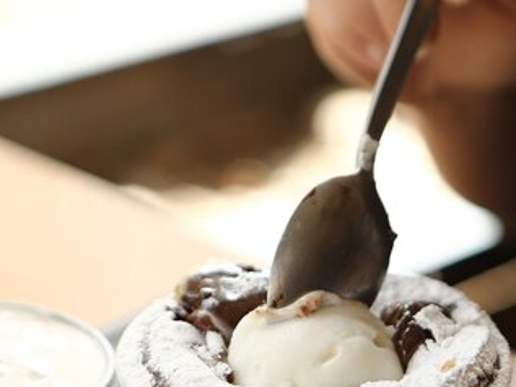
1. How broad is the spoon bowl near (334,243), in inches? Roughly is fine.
approx. 1 in
